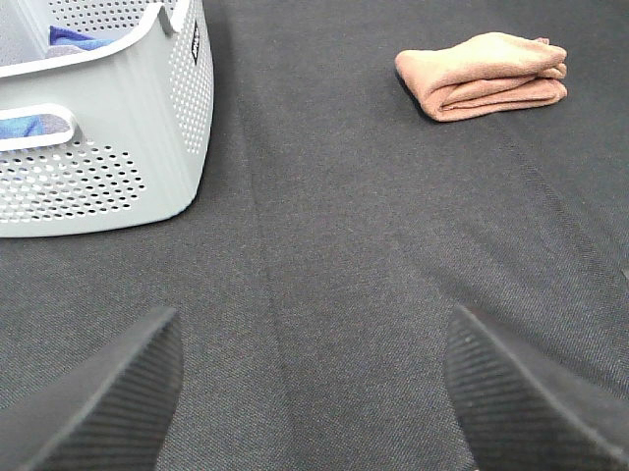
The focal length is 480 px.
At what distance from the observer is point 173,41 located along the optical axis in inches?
15.93

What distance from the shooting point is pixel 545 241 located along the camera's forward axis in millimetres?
430

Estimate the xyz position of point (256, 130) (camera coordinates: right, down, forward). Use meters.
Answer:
(-0.064, -0.095, 0.548)

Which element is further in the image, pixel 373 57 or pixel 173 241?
pixel 373 57

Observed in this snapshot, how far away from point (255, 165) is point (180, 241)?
116 millimetres

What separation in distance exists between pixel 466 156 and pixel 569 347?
8.43 inches

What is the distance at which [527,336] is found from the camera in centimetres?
37.4

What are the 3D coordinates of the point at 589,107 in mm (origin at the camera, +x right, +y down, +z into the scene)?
(307, -118, 544)

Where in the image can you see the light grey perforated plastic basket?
(109, 129)

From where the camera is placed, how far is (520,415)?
0.084m

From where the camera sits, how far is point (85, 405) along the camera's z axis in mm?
75

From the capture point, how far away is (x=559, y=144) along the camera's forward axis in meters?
0.508

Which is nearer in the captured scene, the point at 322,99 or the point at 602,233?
the point at 602,233

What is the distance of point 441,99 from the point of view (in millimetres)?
523

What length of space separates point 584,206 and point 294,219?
0.269m

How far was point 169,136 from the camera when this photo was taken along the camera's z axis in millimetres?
407

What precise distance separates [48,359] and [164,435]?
1.079 feet

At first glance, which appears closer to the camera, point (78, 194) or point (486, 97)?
point (78, 194)

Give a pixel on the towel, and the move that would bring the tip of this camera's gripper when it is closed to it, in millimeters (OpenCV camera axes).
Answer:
(484, 74), offset (182, -180, 398)
